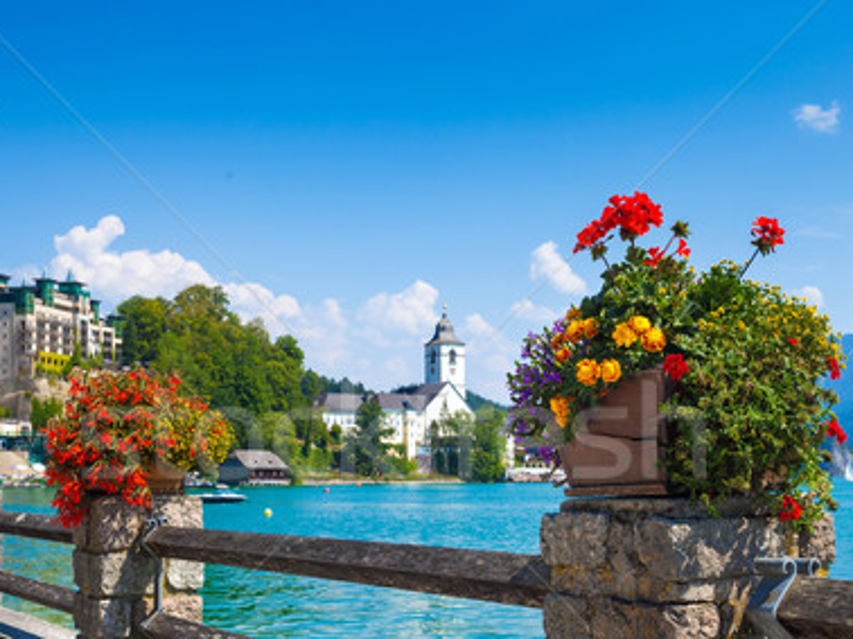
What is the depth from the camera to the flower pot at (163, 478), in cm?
688.3
